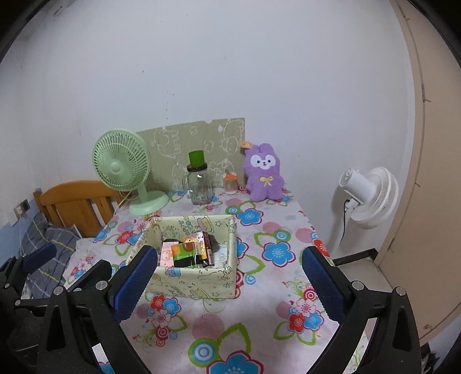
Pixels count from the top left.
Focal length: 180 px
Hey, can you tell me if the purple plush rabbit at pixel <261, 164> is narrower than 7 cm? Reply YES or NO. -> NO
Given the green desk fan at pixel <120, 155>, is the cream cartoon-print box at pixel <209, 282> left or right of it in the image? -> right
The white fan at pixel <373, 192> stays put; to reach it, must the cream cartoon-print box at pixel <209, 282> move farther from the camera or closer to it? -> farther
Which direction, right or left, would a robot push the purple plush rabbit at pixel <261, 164> to get it to the green desk fan at pixel <120, 155>? -> left
I need the green desk fan at pixel <120, 155> at the white fan at pixel <373, 192>. Do I move it left or right in the picture? -> right
